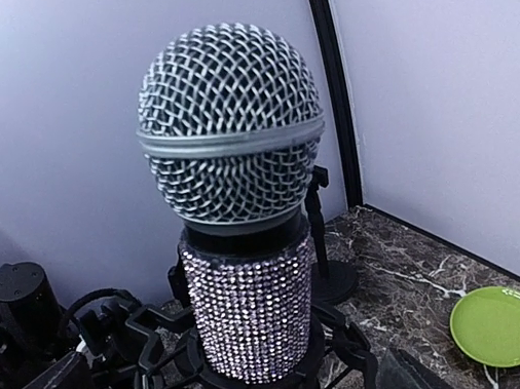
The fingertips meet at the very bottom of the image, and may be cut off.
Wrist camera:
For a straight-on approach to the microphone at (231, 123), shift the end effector 0.001 metres left and 0.067 metres up.
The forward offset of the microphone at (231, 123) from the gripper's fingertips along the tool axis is 0.020 metres.
